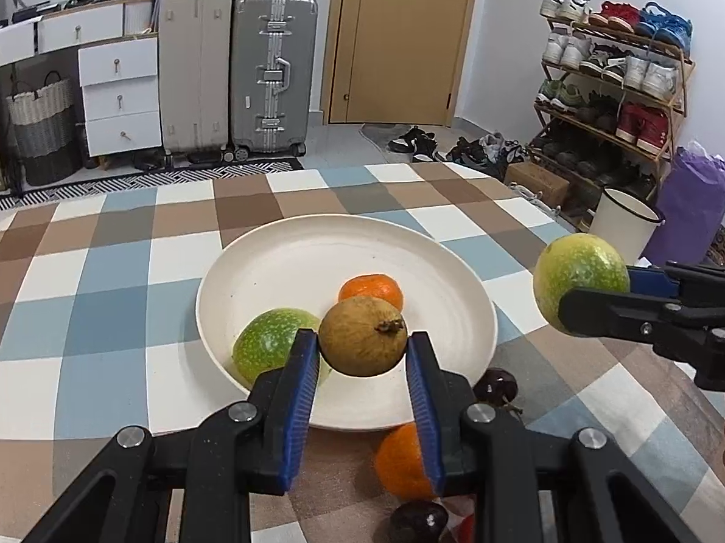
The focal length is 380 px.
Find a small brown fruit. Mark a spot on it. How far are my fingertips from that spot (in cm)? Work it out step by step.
Where the fingertips would meet: at (361, 342), depth ≈ 13.1 cm
Small brown fruit: at (363, 333), depth ≈ 11.5 cm
Ahead = object depth − fingertip depth = 11.5 − 13.1 = -1.6 cm
Right of the fingertips ≈ 0.1 cm
Down from the fingertips ≈ -0.7 cm
Straight-line distance = √(ahead² + right² + down²) = √((-1.6)² + 0.1² + (-0.7)²) = 1.7 cm
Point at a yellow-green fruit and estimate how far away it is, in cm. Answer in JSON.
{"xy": [579, 259], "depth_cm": 15.3}
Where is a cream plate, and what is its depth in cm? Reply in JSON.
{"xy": [296, 261], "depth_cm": 33.9}
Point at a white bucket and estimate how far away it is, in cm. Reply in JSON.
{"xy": [623, 221], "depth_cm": 116.2}
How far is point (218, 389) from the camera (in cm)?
22.8
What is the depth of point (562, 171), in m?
1.681
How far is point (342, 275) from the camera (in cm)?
33.6
